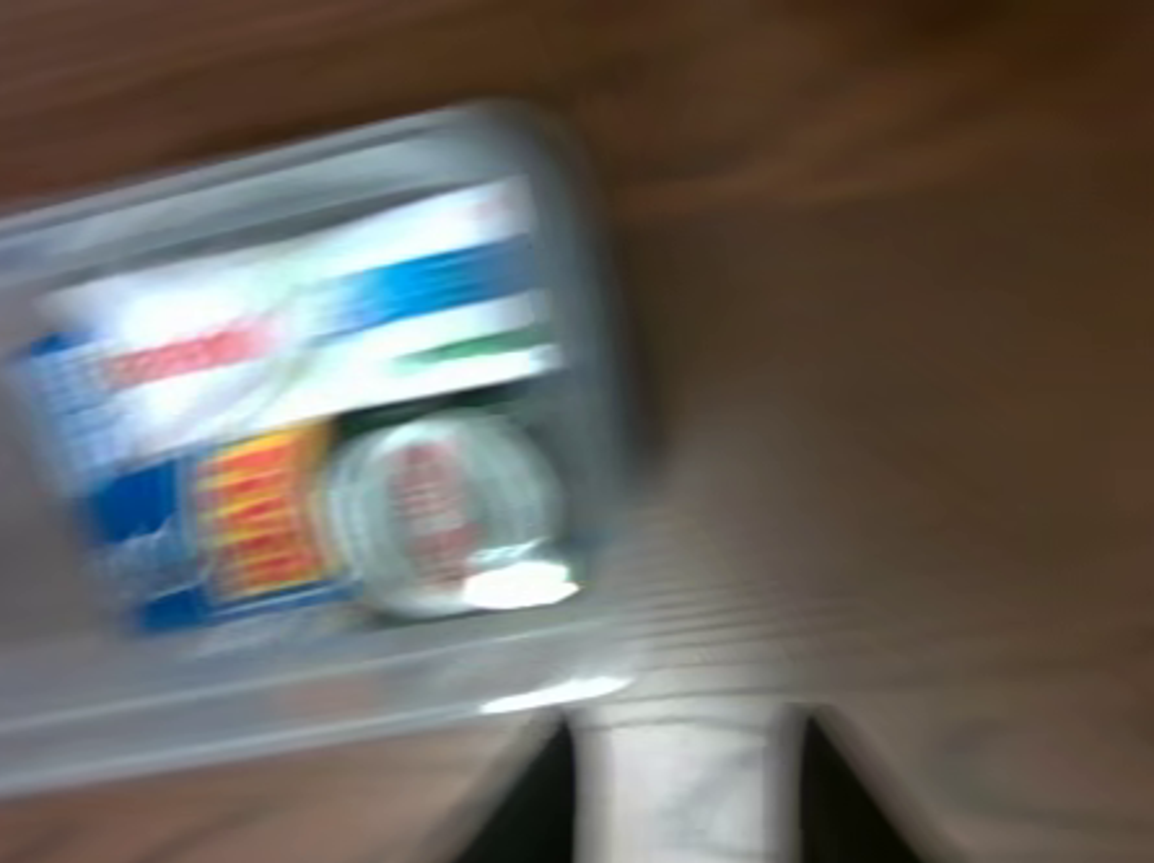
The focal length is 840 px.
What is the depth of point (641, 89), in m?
0.258
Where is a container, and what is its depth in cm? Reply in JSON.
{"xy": [247, 439], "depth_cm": 25.4}
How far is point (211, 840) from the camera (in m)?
0.325
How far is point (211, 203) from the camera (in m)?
0.276
